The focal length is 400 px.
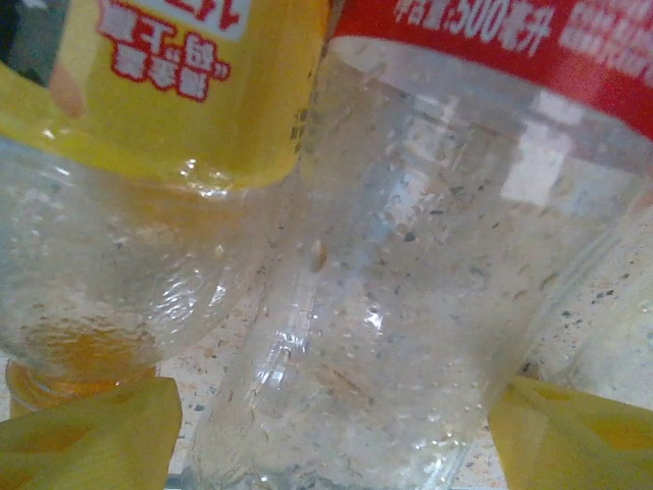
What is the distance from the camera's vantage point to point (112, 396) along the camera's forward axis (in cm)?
8.0

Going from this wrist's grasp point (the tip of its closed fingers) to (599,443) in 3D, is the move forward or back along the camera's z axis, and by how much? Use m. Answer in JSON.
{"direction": "back", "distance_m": 0.032}

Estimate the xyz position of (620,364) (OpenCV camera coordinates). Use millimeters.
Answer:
(90, 35, 121)

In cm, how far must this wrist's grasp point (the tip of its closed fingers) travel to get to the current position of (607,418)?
5.4

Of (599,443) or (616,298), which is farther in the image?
(616,298)

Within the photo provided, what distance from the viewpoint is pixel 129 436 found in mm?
72

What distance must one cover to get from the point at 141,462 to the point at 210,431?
6.6 centimetres

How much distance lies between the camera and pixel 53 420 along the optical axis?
0.233 feet

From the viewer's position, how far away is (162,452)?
0.279 feet

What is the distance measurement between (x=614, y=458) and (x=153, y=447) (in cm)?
8.1

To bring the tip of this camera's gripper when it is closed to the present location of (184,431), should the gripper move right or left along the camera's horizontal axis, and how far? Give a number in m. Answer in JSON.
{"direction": "left", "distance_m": 0.054}

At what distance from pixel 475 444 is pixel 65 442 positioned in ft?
0.415

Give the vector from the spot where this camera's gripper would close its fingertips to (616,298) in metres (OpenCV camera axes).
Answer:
(0.082, -0.020, 0.022)

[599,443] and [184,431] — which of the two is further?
[184,431]

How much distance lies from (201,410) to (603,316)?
134 millimetres

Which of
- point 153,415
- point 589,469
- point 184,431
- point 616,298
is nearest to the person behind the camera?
point 589,469

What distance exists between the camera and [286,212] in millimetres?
103

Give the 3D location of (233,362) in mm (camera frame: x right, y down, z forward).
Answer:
(-31, 38, 132)

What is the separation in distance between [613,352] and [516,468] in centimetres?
6.3

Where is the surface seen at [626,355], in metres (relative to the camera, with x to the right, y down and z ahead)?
(0.091, 0.032, 0.120)

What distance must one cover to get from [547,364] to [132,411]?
115mm

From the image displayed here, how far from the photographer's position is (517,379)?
3.36 inches

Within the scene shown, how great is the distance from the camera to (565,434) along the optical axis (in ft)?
0.212

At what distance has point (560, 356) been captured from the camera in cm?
12.2

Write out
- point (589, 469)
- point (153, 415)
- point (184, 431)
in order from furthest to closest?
point (184, 431), point (153, 415), point (589, 469)

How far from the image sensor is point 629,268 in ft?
0.364

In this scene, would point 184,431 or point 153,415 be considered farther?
point 184,431
